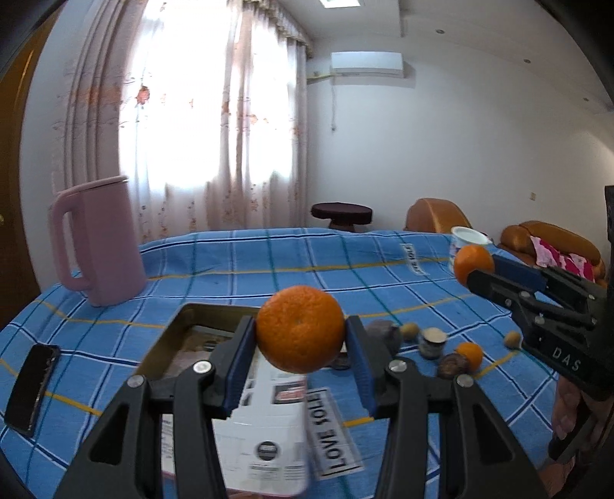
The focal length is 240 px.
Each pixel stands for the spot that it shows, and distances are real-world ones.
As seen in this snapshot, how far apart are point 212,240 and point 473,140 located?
9.104 feet

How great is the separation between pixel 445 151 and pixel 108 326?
9.287ft

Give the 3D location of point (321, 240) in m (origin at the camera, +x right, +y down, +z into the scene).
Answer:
(0.044, -0.046, 0.489)

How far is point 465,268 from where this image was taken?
13.9cm

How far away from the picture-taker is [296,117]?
2.08 metres

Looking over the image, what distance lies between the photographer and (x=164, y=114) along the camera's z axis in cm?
83.8

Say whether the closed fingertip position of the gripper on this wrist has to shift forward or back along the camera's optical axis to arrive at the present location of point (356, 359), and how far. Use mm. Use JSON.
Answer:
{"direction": "back", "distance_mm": 40}

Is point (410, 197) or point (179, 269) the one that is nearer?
point (179, 269)

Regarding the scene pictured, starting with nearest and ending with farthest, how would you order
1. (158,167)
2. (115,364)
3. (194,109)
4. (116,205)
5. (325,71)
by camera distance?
(115,364) → (116,205) → (158,167) → (194,109) → (325,71)

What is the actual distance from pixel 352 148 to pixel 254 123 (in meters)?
1.24

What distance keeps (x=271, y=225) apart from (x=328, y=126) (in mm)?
1333

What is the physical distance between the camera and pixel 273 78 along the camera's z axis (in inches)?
63.44

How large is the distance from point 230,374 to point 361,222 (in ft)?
7.18

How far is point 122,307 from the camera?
30.3 centimetres

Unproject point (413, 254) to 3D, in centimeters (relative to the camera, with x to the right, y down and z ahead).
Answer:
(26.1, -1.8, 49.5)

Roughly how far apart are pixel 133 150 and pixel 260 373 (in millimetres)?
1079

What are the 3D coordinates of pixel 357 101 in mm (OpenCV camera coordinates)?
(639, -1784, 2107)

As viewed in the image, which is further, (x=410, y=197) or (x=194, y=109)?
(x=410, y=197)

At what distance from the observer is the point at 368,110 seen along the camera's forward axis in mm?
2108

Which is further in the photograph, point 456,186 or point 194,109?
point 456,186

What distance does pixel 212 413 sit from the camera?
2.43 inches

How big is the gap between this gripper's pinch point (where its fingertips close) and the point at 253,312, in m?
0.14

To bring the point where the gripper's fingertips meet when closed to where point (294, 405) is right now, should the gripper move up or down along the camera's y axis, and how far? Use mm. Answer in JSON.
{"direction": "down", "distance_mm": 95}

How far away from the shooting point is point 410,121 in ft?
6.53

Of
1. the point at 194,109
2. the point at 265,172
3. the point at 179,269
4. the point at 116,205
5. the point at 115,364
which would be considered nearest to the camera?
the point at 115,364

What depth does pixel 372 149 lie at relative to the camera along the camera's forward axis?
2260mm

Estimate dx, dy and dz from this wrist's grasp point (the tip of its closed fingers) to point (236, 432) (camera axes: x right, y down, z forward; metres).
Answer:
(-0.054, 0.108, 0.024)
